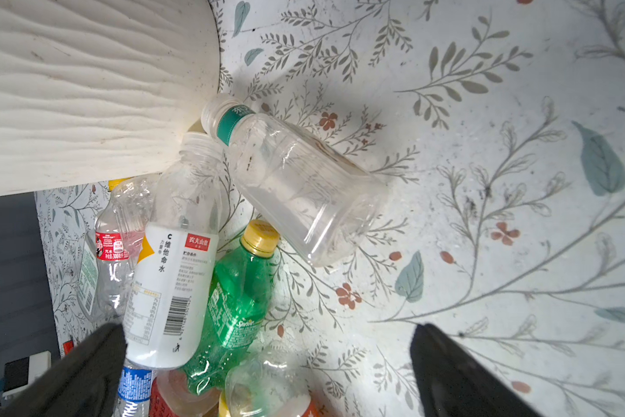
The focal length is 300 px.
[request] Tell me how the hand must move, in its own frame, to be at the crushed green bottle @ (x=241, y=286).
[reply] left: 2.1 cm, down: 10.8 cm, forward: 12.2 cm
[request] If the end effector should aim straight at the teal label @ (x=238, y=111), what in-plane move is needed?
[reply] left: 2.2 cm, up: 1.9 cm
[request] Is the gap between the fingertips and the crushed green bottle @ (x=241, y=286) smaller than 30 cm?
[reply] yes
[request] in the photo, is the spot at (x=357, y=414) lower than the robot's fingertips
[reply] yes
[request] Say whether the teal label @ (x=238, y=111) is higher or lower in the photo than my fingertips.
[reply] higher
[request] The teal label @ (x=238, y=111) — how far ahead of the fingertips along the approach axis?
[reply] 17.3 cm
